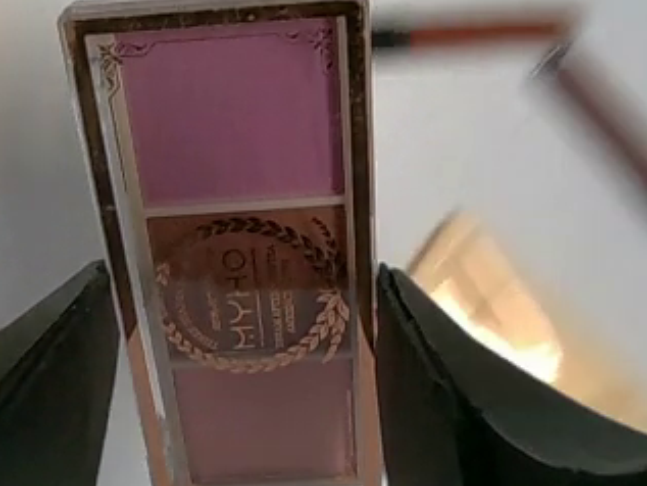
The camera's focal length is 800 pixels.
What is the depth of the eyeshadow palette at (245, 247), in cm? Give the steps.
True size ≈ 4.7 cm
Edges: (108, 257), (373, 239)
Size in pixels = √((373 - 108)² + (257 - 239)²) = 266 px
Distance = focal length · true size / size in pixels = 800 · 4.7 / 266 = 14.1 cm
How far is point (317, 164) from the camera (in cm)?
13.5
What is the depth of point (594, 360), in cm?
30.2
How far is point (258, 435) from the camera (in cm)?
16.0
